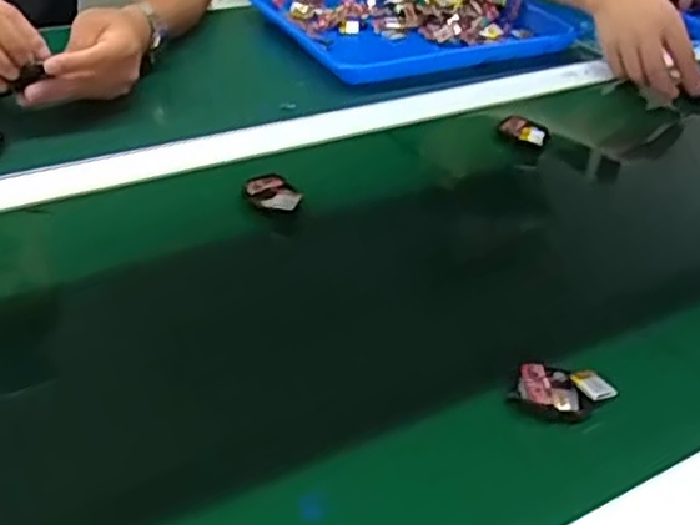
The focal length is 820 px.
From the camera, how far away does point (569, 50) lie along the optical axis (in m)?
0.951

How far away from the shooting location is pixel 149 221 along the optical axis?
47.47 inches

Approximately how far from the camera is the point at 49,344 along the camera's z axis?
1.166 m

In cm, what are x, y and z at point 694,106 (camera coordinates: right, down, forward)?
(36.8, -16.7, 88.2)

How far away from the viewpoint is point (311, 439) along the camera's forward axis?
1355 millimetres

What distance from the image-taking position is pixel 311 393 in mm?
1359

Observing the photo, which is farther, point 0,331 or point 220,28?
point 0,331

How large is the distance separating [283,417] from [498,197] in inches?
19.85

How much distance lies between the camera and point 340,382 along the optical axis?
4.493ft

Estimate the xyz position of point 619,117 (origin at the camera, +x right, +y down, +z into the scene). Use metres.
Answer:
(0.296, -0.159, 0.906)

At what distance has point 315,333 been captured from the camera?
53.26 inches

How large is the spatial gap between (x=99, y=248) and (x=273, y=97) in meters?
0.509

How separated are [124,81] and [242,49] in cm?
21.0

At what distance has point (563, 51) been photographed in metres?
0.944

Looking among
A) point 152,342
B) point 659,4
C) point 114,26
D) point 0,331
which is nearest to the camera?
point 114,26

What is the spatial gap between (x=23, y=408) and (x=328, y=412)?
478 millimetres

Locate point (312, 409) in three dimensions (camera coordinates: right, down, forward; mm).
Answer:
(-62, 243, 1358)

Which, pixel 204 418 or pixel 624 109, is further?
pixel 204 418

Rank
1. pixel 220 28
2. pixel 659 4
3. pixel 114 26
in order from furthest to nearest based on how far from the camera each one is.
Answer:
pixel 220 28 → pixel 659 4 → pixel 114 26

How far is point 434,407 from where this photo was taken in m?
1.374

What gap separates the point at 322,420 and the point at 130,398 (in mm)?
317

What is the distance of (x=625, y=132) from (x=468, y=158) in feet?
1.394

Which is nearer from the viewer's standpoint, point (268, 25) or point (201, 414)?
point (268, 25)
